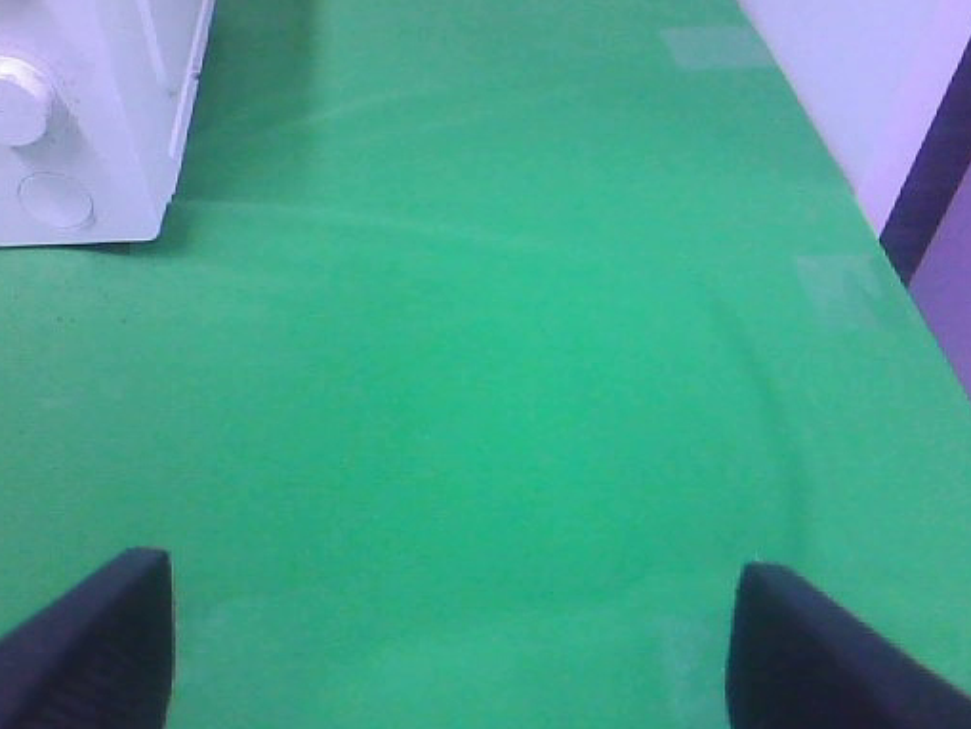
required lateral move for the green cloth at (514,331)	right
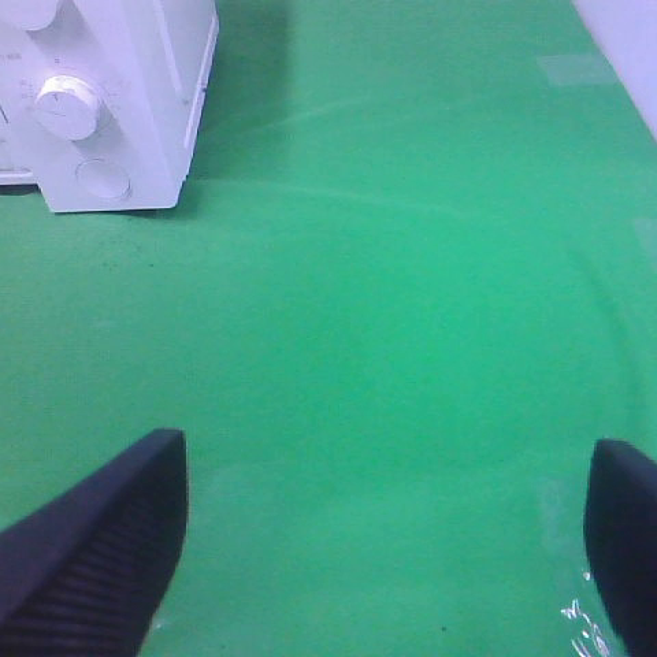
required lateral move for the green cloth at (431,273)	right
